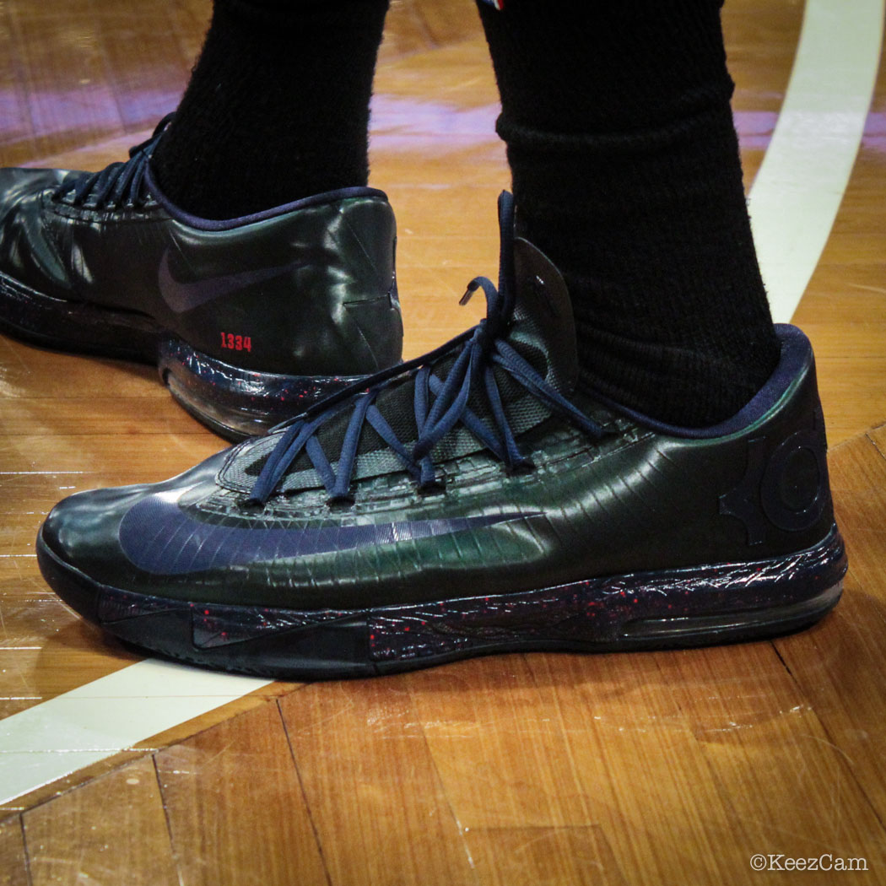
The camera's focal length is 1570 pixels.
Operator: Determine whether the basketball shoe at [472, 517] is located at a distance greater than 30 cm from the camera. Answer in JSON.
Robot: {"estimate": true}
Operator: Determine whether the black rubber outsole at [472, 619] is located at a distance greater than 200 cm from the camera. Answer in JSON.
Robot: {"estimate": false}
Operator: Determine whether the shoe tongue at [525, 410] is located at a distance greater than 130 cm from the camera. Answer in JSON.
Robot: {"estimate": false}
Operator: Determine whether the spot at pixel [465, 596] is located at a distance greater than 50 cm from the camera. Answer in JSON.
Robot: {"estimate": true}
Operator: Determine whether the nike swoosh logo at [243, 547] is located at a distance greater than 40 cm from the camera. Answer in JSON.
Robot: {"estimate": true}
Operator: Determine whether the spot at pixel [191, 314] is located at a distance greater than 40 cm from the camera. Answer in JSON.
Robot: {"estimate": true}
